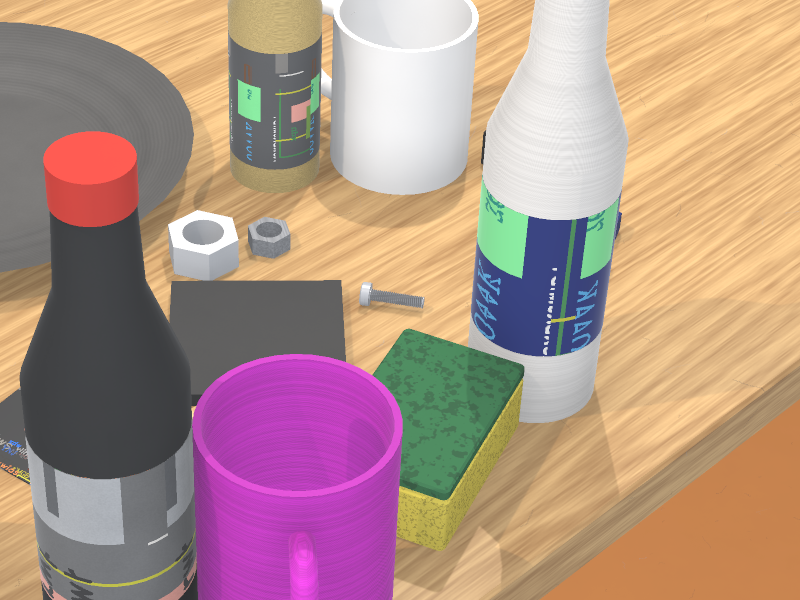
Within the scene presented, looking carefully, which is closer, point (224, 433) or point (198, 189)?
point (224, 433)

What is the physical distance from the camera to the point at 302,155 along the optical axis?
100.2 cm

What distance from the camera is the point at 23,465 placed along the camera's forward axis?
845 mm

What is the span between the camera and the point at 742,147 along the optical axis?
1.061m

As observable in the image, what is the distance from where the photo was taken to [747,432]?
36.07 inches

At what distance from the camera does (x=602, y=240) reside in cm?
82.7

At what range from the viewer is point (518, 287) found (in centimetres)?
83.5

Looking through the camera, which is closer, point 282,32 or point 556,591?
point 282,32

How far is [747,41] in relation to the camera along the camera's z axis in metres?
1.148

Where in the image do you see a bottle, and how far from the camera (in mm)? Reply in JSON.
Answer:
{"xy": [106, 396], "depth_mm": 661}

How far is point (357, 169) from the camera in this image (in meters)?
1.012

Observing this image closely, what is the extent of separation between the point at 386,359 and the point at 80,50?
326 mm

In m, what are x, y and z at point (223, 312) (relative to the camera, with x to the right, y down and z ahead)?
(-0.084, 0.006, 0.922)

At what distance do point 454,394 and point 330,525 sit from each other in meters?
0.162

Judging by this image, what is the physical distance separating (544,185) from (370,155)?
21.9 cm

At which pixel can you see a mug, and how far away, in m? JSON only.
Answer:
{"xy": [401, 91], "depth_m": 0.973}

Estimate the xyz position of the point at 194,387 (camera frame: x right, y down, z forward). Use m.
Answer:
(-0.093, 0.040, 0.880)

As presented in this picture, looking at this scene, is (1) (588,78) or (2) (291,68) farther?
(2) (291,68)

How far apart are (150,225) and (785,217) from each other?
32.9cm
